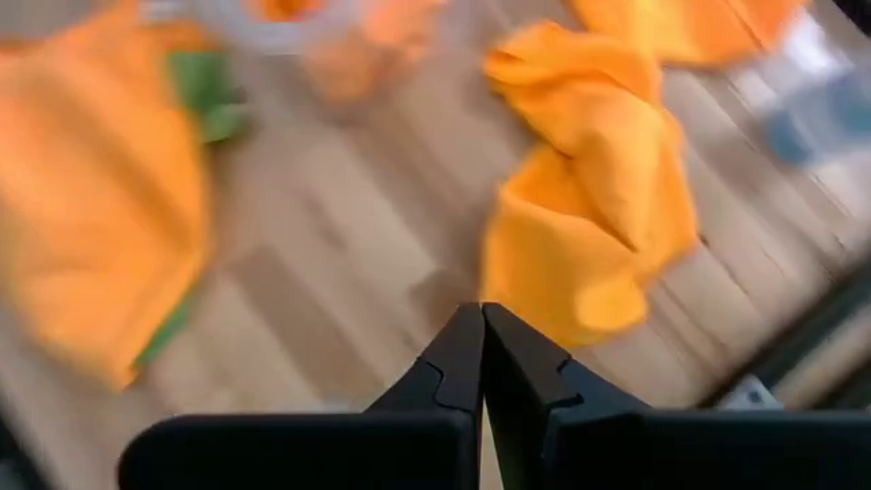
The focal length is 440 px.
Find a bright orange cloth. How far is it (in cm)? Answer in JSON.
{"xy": [591, 226], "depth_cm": 29.1}
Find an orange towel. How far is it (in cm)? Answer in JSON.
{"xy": [104, 196], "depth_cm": 30.7}
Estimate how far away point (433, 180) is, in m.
0.355
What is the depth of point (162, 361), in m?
0.334
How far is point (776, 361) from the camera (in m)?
0.326
